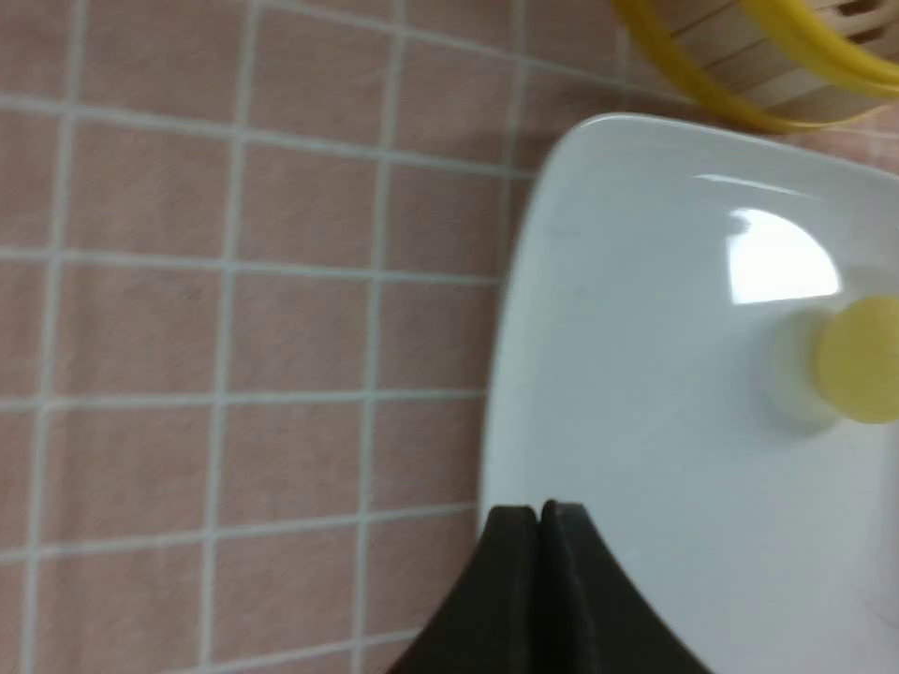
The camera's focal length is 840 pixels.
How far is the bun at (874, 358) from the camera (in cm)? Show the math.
Physical size ≈ 5.3 cm
Endpoints: (865, 422), (883, 296)
Apparent size = sqrt((883 - 865)^2 + (422 - 296)^2) = 127 px
Distance from the camera = focal length * physical size / apparent size = 840 * 5.3 / 127 = 35.1 cm
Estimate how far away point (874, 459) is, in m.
0.389
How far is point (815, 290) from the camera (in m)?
0.371
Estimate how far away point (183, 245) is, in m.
0.255
